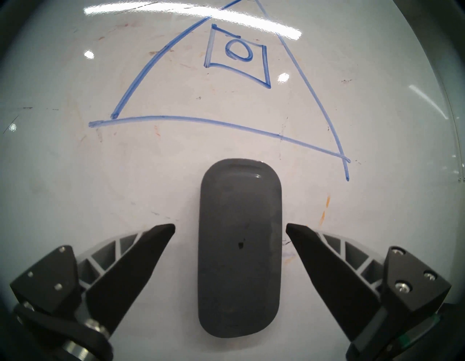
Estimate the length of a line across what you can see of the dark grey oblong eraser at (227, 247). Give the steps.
Physical size ≈ 5.7 cm
Edges: (198, 247), (281, 249)
Size in the image = √((281 - 198)² + (249 - 247)²) = 83 px
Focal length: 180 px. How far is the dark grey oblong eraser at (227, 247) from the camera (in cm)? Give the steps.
Depth = focal length × physical size / size in the image = 180 × 5.7 / 83 = 12.4 cm
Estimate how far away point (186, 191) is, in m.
0.13
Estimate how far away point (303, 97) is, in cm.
16.7
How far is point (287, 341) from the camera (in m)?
0.14
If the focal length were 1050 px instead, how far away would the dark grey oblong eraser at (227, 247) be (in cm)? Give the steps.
Depth = focal length × physical size / size in the image = 1050 × 5.7 / 83 = 72.1 cm
